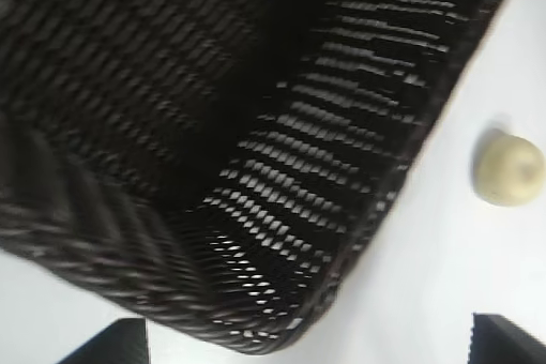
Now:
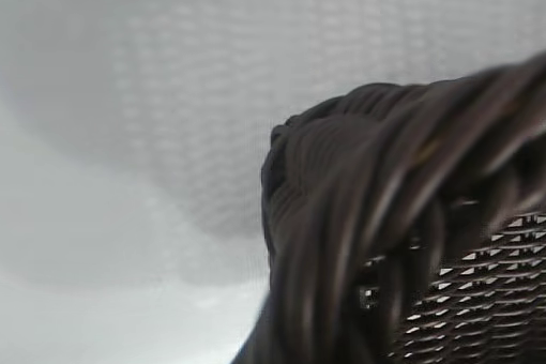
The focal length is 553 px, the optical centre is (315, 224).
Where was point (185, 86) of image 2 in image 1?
out of view
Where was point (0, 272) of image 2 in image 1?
out of view
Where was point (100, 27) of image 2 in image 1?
out of view
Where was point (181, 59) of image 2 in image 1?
out of view
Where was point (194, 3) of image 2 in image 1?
out of view
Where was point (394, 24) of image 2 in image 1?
out of view
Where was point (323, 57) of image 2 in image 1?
out of view
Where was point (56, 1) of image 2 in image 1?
out of view
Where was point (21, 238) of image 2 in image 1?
out of view
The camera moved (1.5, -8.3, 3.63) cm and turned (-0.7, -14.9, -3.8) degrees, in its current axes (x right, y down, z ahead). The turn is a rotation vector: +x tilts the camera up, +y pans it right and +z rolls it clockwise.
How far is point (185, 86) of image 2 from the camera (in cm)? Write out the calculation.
Same point in image 1: out of view, so can't triangulate
Depth ≈ 24.1 cm
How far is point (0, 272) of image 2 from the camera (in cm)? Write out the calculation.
Same point in image 1: out of view, so can't triangulate
Depth ≈ 22.9 cm
